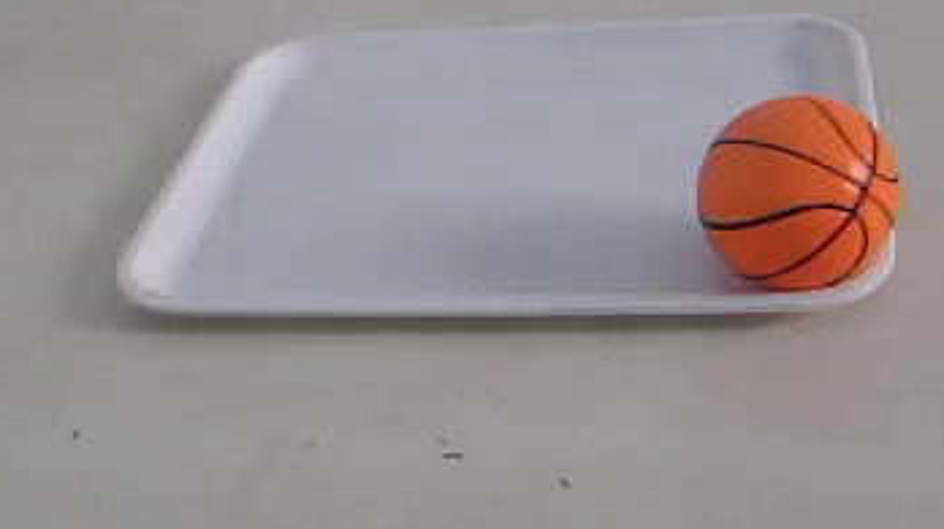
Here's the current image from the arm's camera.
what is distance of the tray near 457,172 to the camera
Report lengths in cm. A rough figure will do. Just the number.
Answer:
50
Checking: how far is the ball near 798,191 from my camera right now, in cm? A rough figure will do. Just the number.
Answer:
38
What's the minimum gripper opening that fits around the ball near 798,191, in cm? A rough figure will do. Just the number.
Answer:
6
